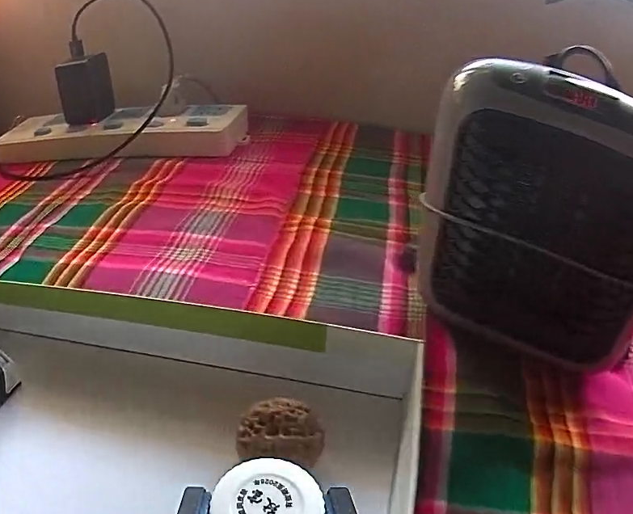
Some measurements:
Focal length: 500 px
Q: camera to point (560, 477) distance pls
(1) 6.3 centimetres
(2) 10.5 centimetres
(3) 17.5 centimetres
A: (3) 17.5 centimetres
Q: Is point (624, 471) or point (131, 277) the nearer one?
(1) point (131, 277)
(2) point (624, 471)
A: (2) point (624, 471)
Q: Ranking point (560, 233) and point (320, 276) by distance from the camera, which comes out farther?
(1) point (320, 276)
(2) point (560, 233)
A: (1) point (320, 276)
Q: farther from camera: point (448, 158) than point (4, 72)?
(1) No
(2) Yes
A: (1) No
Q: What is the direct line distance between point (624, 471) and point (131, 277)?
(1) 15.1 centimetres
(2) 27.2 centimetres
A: (2) 27.2 centimetres
